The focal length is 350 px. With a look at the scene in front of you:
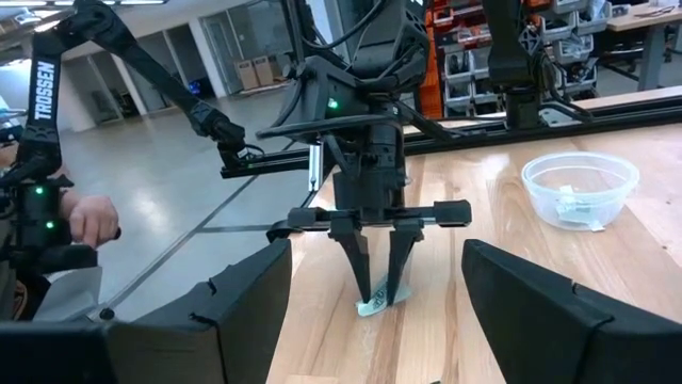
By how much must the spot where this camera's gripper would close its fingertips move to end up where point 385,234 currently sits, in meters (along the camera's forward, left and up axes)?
(0.335, -0.045, -0.033)

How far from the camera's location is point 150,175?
3.831 meters

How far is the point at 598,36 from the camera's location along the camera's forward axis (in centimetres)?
171.9

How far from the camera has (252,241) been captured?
6.785 feet

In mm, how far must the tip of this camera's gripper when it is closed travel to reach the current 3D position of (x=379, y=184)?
186

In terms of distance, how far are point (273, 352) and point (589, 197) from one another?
1.190 feet

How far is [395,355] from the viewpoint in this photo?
0.285 metres

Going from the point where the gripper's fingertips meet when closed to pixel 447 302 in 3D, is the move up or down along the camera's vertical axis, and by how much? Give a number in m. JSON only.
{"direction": "down", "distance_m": 0.082}

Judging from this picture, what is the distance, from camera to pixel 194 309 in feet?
0.206

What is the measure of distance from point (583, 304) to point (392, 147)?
0.802ft

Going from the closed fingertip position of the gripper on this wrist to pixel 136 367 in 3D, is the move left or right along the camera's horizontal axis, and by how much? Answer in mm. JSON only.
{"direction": "left", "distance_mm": 34}

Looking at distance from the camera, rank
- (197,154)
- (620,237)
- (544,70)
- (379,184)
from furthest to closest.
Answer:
(197,154)
(544,70)
(620,237)
(379,184)

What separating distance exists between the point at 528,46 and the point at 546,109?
121 millimetres

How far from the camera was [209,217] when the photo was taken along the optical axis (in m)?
2.519

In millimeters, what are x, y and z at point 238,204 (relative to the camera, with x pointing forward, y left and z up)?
(2592, 779, -77)

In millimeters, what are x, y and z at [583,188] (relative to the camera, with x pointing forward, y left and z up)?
(428, -301, 7)

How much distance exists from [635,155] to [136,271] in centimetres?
234.1

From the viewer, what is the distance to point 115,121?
5.047 metres

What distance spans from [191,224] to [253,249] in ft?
2.477

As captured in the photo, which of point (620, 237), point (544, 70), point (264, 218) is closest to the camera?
point (620, 237)

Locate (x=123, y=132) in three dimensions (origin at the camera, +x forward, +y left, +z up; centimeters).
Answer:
(499.9, 318.9, 88.9)

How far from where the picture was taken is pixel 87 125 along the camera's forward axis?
4.872 m

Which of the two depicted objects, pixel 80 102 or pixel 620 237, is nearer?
pixel 620 237

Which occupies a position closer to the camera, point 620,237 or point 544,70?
point 620,237

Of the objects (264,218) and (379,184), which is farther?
(264,218)

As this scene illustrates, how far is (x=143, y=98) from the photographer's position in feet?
15.896

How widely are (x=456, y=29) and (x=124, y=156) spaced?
4.684 meters
